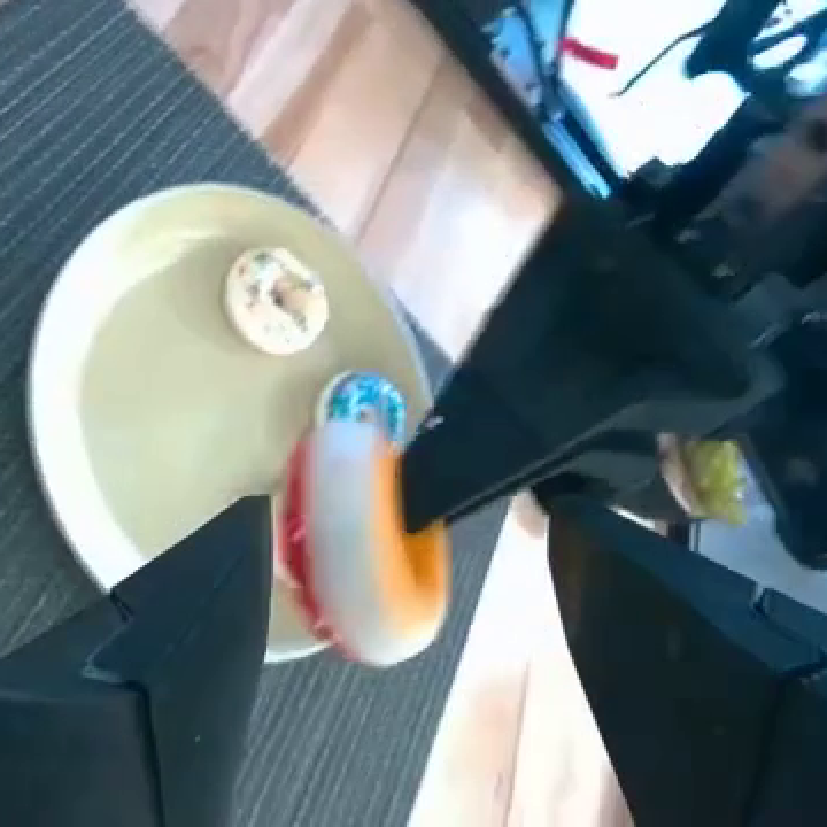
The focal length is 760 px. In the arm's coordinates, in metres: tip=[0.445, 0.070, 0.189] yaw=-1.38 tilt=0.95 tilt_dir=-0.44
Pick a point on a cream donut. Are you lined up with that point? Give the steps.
Cream donut: at (368, 570)
Spot straight below the gripper: (15, 624)
Error right in the picture: about 0.021 m
Error up in the picture: about 0.002 m
Picture right, in the arm's axes = (cos(yaw), sin(yaw)) = (cos(-1.38), sin(-1.38)) = (0.190, -0.982)
Picture up, in the arm's axes = (-sin(yaw), cos(yaw)) = (0.982, 0.190)
Move = error right * picture right + error up * picture up = 0.021 * (0.190, -0.982) + 0.002 * (0.982, 0.190) = (0.006, -0.020) m
Goal = tip + move = (0.445, 0.070) + (0.006, -0.020) = (0.451, 0.050) m
Length of the move = sqrt(0.006^2 + (-0.020)^2) = 0.021 m
Lined up (within 0.02 m)? 0.021 >= 0.02, so no
